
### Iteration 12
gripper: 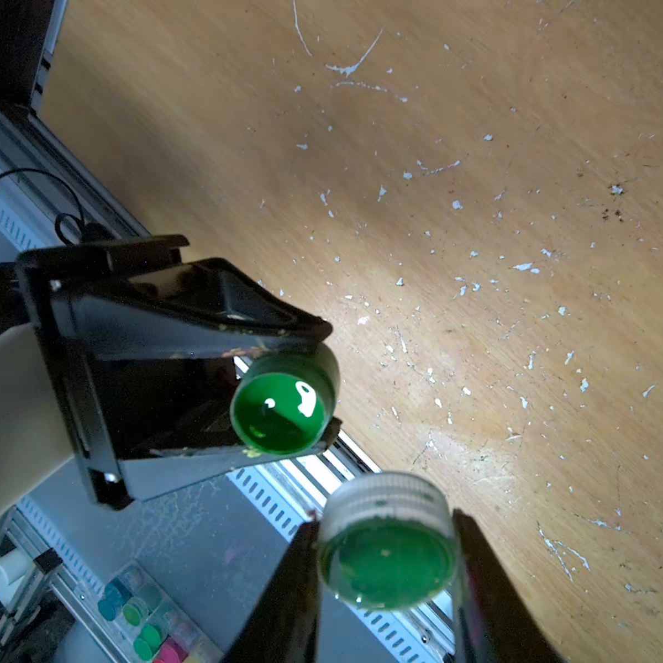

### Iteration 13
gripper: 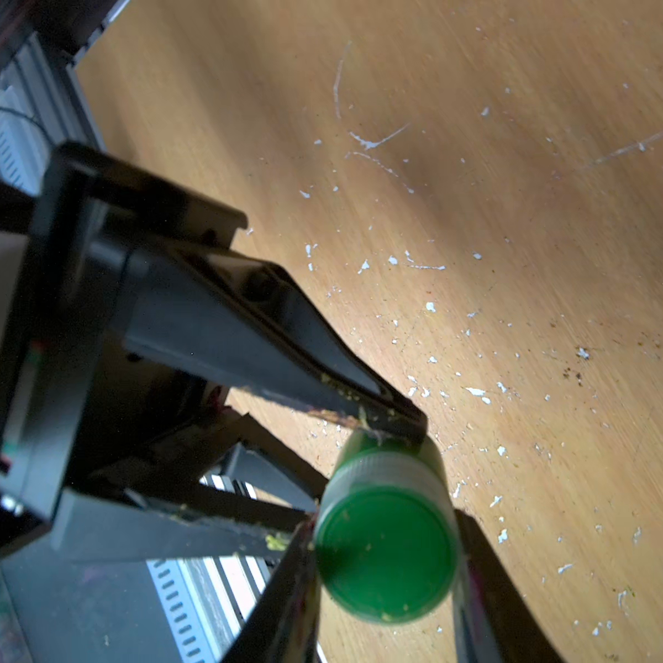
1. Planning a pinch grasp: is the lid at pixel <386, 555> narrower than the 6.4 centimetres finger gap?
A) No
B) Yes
B
